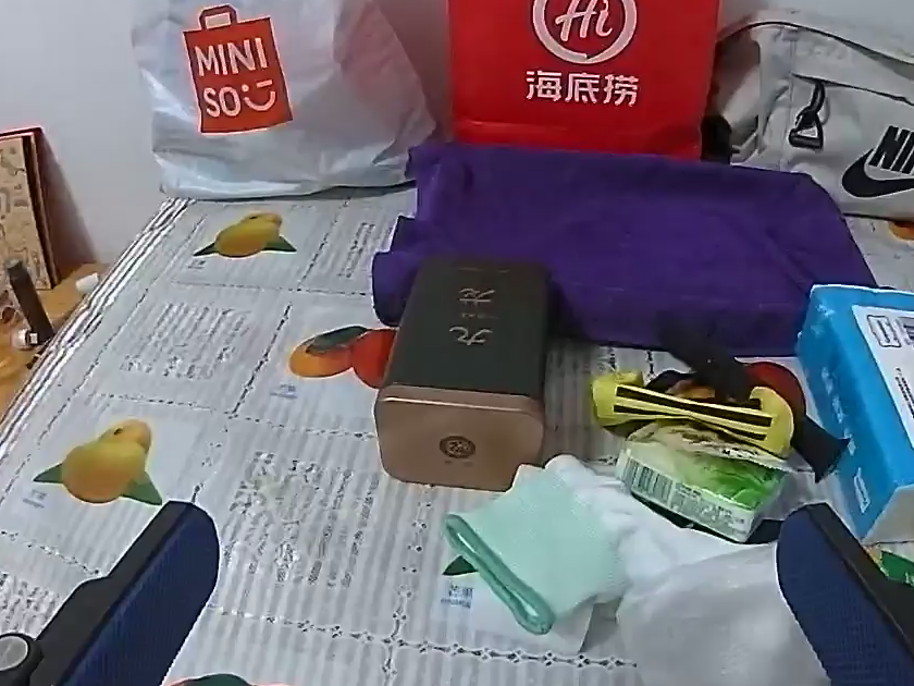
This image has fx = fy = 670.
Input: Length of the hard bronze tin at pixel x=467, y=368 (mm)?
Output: About 131 mm, I think.
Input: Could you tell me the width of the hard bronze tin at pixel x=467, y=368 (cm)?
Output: I'd put it at 7.7 cm.
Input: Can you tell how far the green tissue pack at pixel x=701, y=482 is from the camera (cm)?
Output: Roughly 28.7 cm from the viewpoint.
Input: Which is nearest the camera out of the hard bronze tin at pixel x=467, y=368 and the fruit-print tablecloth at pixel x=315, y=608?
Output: the fruit-print tablecloth
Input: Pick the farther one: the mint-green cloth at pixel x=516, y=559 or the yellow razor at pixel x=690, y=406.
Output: The yellow razor is further away.
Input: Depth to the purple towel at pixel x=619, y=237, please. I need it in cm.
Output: I'd estimate 51.8 cm.
